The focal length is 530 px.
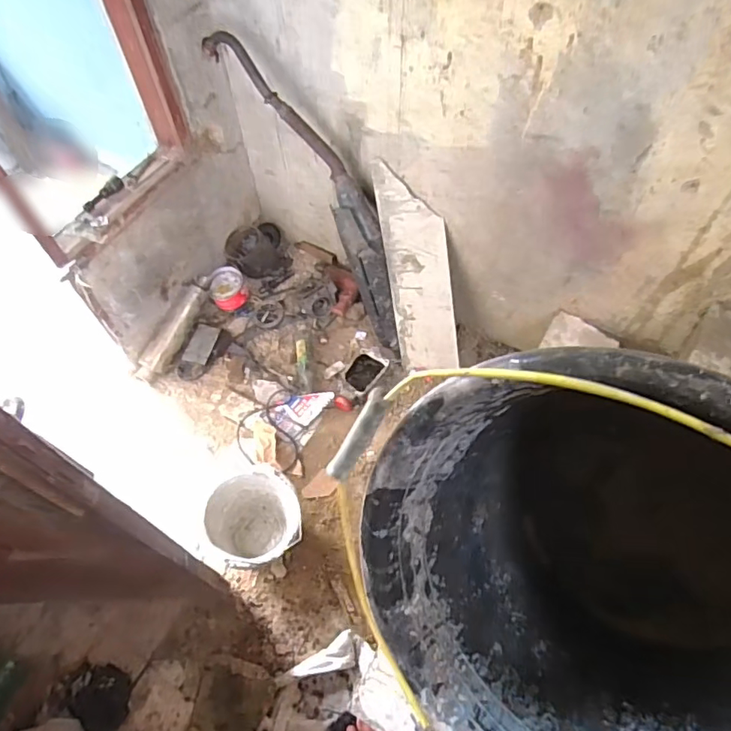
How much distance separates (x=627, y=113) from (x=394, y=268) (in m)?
0.723

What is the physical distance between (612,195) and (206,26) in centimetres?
107.5

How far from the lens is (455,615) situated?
1.324 ft

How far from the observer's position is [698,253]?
3.830ft

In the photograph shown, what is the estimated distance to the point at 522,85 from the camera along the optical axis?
107.0 cm

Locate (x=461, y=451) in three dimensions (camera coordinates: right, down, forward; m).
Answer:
(0.070, 0.063, 0.386)

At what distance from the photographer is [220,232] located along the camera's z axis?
1.783 m

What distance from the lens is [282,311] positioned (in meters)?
1.876

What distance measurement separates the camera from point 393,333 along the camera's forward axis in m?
1.670

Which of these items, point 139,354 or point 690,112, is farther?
point 139,354

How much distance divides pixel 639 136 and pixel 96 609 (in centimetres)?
165.3

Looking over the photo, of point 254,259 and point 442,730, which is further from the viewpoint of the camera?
point 254,259

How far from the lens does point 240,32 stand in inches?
53.40

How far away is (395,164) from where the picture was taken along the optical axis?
55.71 inches

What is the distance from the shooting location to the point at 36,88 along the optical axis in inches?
86.20

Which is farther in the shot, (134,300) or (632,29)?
(134,300)

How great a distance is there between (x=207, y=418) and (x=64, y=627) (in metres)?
0.655

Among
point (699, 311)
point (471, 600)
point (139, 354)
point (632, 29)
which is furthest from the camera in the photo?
point (139, 354)

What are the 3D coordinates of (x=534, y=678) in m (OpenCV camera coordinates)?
(0.126, 0.233, 0.395)

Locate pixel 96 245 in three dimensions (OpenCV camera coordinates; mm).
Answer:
(-691, -307, 1363)

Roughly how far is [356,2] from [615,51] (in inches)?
21.44

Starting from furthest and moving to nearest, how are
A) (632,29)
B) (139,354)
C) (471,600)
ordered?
1. (139,354)
2. (632,29)
3. (471,600)

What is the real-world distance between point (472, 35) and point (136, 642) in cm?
159.8
